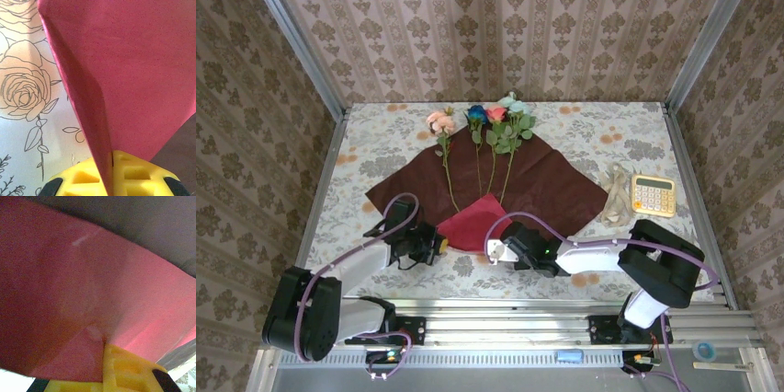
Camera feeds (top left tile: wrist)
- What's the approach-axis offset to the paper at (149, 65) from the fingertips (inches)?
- Estimated 1.3in.
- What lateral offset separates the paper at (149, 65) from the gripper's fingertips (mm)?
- 25mm right or so.
